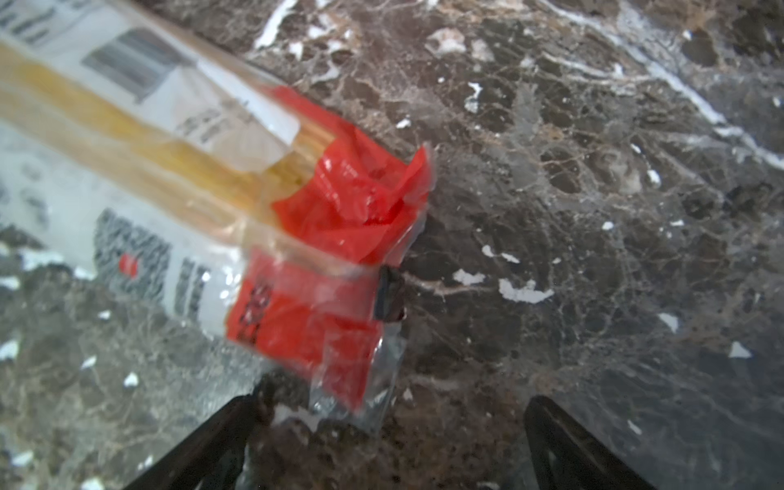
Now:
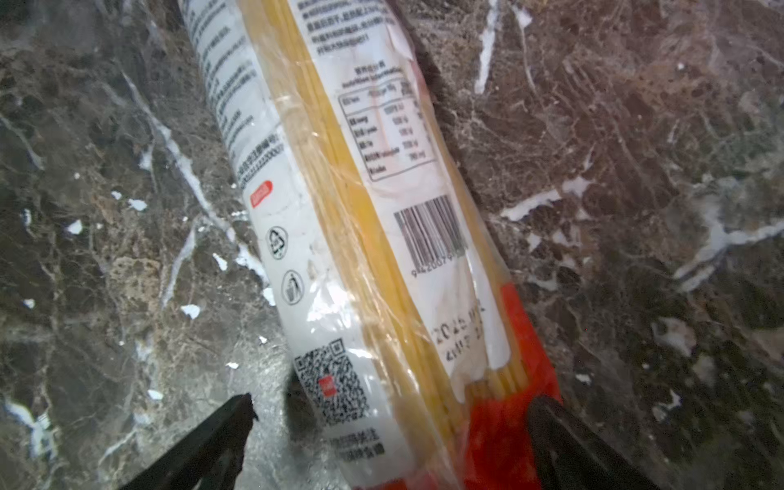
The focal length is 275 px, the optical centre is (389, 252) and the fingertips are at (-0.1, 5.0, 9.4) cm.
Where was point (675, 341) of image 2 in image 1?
[449, 46]
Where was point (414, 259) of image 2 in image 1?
[131, 89]
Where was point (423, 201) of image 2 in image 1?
[113, 38]
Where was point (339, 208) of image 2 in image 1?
[15, 93]
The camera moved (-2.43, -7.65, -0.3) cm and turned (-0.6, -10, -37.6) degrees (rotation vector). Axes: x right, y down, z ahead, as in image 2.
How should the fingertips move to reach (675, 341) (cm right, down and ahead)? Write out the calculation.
Match in image 1: (449, 46)
Lens distortion: small
Without the rotation = (449, 46) rotated by (0.6, 10, 37.6) degrees = (629, 125)
Parallax in y = 125 - 341 = -216 px
Pixels from centre = 125 - 252 = -127 px
Depth = (focal length * move down - pixels from centre * move ahead) / parallax = (275 * (-7.65) - (-127) * (-0.3)) / (-216) = (-2103.75 - 38.1) / (-216) = -2141.85 / (-216) = 9.9 cm
Right of the camera ≈ 10.4 cm
Down from the camera ≈ 3.0 cm
From the fingertips = (right, down, depth) - fingertips = (10.4, 3.0, 9.9) - (-0.1, 5.0, 9.4) = (10.5, -2.0, 0.5) cm
If I closed now, would that point be between the fingertips? no
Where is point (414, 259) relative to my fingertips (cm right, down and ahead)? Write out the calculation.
Match in image 1: (131, 89)
Lens distortion: small
Without the rotation = (131, 89) rotated by (0.6, 10, 37.6) degrees = (337, 2)
Parallax in y = 2 - 259 = -257 px
Pixels from centre = 2 - 252 = -250 px
Depth = (focal length * move down - pixels from centre * move ahead) / parallax = (275 * (-7.65) - (-250) * (-0.3)) / (-257) = (-2103.75 - 75) / (-257) = -2178.75 / (-257) = 8.5 cm
Right of the camera = (x - centre x) * depth / focal length = (414 - 389) * 8.5 / 275 = 0.8 cm
Down from the camera = (y - centre y) * depth / focal length = (259 - 252) * 8.5 / 275 = 0.2 cm
From the fingertips = (right, down, depth) - fingertips = (0.8, 0.2, 8.5) - (-0.1, 5.0, 9.4) = (0.9, -4.8, -0.9) cm
If I closed now, would that point be between the fingertips? no
